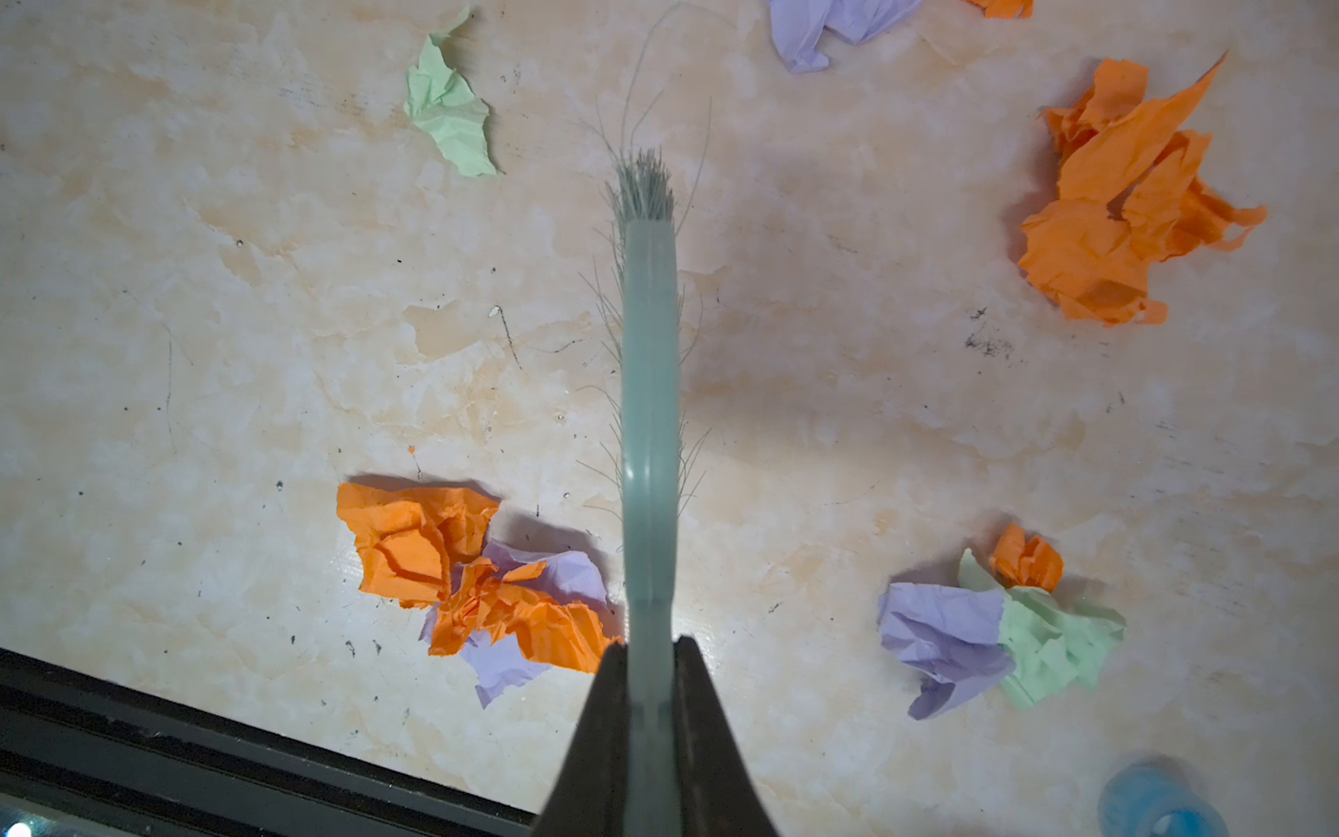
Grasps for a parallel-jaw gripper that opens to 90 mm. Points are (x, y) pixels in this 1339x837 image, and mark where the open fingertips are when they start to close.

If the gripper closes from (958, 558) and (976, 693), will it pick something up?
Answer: Yes

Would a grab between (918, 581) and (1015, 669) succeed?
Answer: No

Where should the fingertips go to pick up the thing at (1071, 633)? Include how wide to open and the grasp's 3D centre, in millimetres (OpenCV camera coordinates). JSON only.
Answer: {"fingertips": [[954, 550], [1033, 716]], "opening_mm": 90, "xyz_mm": [180, 115, 245]}

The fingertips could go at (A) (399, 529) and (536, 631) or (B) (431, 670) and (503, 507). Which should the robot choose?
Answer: B

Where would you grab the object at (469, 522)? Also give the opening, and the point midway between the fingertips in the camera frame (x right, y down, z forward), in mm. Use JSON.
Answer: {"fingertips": [[421, 660], [499, 497]], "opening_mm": 88, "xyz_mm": [-99, 88, 244]}

